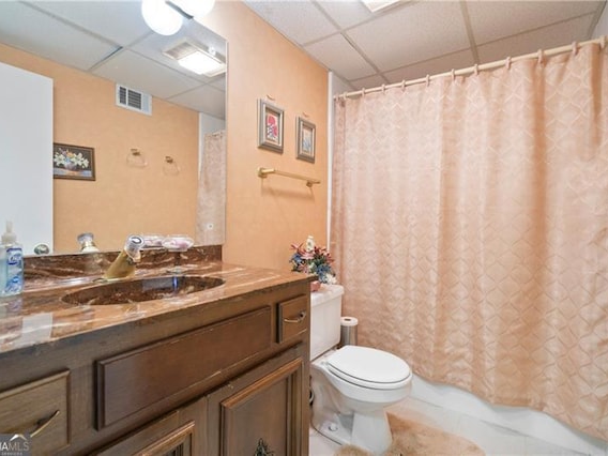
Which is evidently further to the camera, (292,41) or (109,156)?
(292,41)

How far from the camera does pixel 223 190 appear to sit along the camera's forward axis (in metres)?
1.51

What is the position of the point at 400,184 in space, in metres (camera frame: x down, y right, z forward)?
(-0.29, 0.64, 2.03)

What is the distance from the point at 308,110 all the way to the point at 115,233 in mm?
1451

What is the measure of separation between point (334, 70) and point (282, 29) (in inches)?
22.7

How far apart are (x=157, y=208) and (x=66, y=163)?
13.5 inches

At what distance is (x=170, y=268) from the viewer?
1.27 m

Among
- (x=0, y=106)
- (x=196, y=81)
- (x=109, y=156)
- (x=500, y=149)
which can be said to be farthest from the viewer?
(x=500, y=149)

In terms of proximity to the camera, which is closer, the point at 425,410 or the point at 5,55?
the point at 5,55

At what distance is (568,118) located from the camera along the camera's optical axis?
1.56m

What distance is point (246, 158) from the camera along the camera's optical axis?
1.64m

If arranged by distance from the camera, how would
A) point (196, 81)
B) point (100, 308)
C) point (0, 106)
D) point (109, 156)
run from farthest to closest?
point (196, 81), point (109, 156), point (0, 106), point (100, 308)

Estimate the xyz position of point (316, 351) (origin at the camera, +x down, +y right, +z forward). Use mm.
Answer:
(681, 67, 1686)

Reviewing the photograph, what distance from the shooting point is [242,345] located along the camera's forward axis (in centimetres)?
84

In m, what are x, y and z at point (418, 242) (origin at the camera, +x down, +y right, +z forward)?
(0.09, 0.72, 1.94)

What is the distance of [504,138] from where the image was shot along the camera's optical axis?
1.71 m

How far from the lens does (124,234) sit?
1158 mm

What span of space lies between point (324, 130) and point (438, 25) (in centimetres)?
91

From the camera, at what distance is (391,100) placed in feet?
6.77

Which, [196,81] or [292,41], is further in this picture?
[292,41]

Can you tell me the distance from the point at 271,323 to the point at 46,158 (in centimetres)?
88

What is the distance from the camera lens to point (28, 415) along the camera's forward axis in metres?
0.49

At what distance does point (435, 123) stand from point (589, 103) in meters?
0.72
